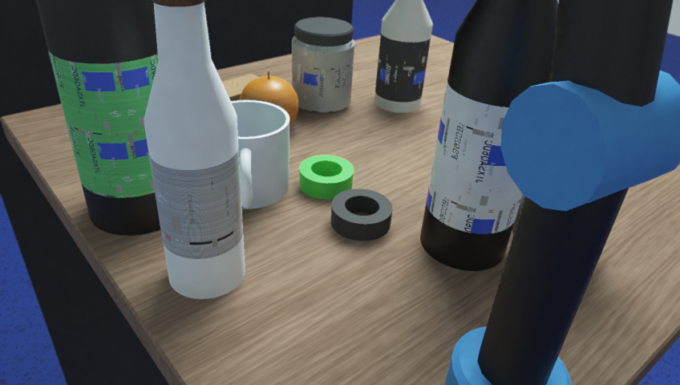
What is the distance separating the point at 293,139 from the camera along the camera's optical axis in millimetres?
632

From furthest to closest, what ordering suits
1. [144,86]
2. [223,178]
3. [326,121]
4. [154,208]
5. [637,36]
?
[326,121]
[154,208]
[144,86]
[223,178]
[637,36]

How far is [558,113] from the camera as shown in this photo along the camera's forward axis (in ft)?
0.73

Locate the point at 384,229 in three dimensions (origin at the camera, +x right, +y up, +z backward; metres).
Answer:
(0.040, -0.034, -0.487)

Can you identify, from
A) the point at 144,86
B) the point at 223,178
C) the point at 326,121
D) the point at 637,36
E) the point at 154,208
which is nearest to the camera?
the point at 637,36

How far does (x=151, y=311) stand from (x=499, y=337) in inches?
9.75

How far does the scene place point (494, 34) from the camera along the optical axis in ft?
1.17

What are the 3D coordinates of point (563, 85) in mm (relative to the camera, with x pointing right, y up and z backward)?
(91, 43, -220)

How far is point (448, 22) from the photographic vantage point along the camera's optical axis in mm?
4180

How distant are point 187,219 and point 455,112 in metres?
0.21

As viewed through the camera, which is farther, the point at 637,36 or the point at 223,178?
the point at 223,178

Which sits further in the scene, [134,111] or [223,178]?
[134,111]

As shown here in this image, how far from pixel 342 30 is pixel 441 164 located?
295 millimetres

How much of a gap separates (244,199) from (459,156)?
18.3 cm

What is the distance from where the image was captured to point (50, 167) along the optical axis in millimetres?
554

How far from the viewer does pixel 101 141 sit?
1.374 ft

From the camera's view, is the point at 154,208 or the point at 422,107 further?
the point at 422,107

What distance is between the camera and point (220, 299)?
0.41 meters

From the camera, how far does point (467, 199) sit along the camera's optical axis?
0.42 metres

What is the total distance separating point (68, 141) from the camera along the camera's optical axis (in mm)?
600

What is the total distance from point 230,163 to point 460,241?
19.8 centimetres

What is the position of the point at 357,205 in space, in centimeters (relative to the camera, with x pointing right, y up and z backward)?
(1.6, -1.3, -51.4)
